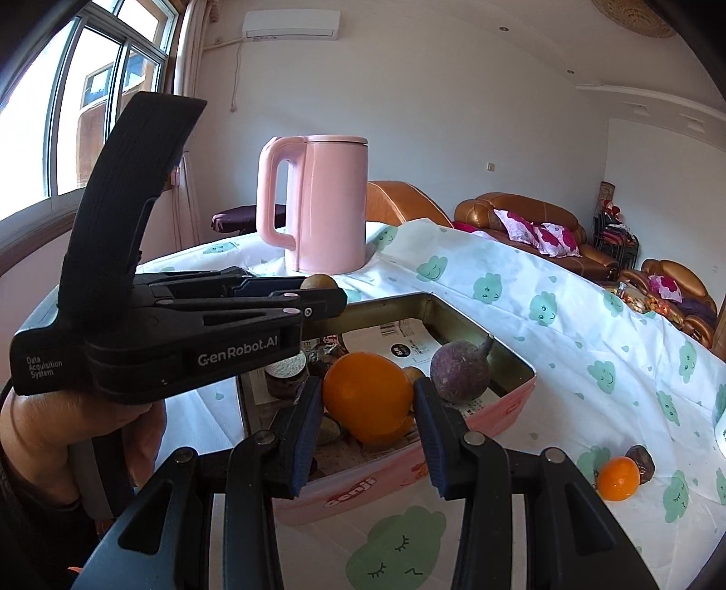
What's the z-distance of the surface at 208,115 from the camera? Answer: ~1577 millimetres
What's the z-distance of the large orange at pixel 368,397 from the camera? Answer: ~102 millimetres
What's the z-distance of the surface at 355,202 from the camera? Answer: ~401 millimetres
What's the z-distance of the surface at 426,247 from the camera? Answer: ~457 millimetres
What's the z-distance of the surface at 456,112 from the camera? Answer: ~2100 millimetres
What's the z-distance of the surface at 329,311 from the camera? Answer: ~161 millimetres
